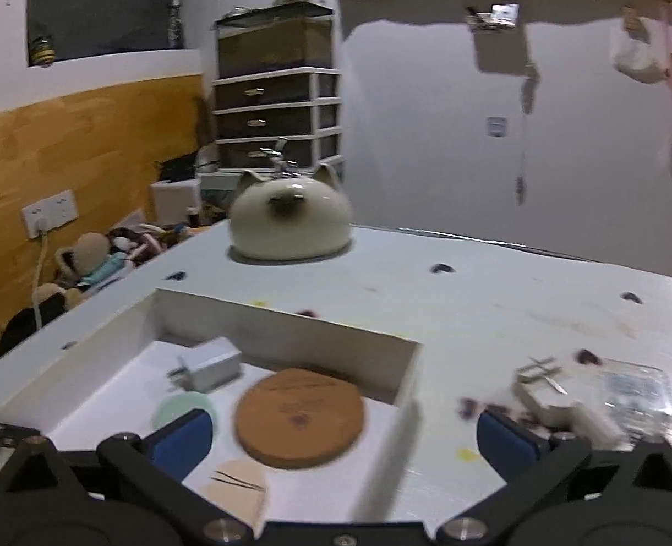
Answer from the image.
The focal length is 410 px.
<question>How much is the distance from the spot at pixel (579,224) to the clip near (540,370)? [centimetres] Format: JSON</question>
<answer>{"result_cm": 92.3}</answer>
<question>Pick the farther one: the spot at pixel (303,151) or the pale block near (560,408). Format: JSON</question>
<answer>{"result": "spot at pixel (303,151)"}</answer>
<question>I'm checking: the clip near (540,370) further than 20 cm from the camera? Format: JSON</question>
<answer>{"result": true}</answer>
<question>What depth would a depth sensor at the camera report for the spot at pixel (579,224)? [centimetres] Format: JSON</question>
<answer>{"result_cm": 101.9}</answer>
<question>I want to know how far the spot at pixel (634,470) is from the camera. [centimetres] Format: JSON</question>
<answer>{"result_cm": 5.9}</answer>
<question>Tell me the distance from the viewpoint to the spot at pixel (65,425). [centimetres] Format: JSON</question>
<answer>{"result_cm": 27.9}</answer>
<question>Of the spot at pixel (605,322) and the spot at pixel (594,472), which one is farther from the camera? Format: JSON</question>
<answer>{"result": "spot at pixel (605,322)"}</answer>
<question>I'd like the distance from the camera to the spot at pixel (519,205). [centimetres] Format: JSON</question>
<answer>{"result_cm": 108.5}</answer>
